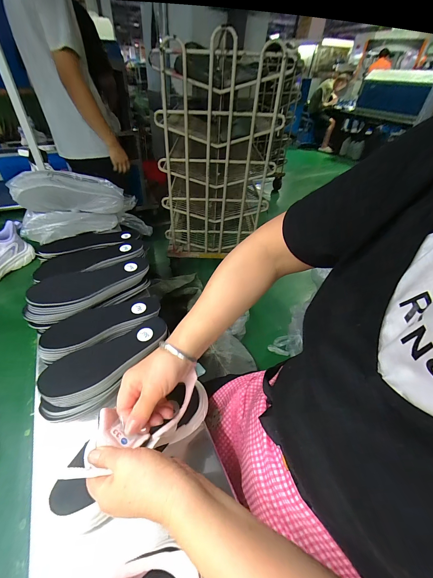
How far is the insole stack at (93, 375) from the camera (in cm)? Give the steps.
Edge pixels: (40, 398), (167, 334)
True size ≈ 23.7 cm
Apparent size = √((167 - 40)² + (398 - 334)²) = 142 px
Focal length ≈ 250 px
Depth = focal length · true size / apparent size = 250 · 23.7 / 142 = 41.7 cm
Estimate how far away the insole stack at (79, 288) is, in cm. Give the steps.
Edge pixels: (24, 313), (146, 258)
True size ≈ 28.5 cm
Apparent size = √((146 - 24)² + (313 - 258)²) = 134 px
Depth = focal length · true size / apparent size = 250 · 28.5 / 134 = 53.2 cm
